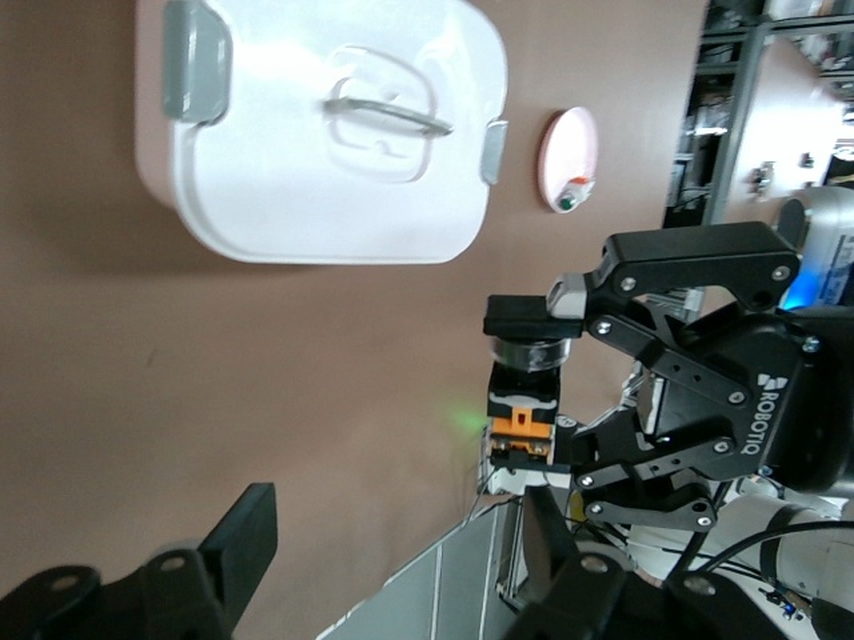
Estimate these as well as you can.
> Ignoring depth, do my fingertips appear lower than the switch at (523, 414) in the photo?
Yes.
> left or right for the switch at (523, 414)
From what I can see, right.
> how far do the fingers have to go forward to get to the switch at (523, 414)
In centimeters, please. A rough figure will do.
4cm more.
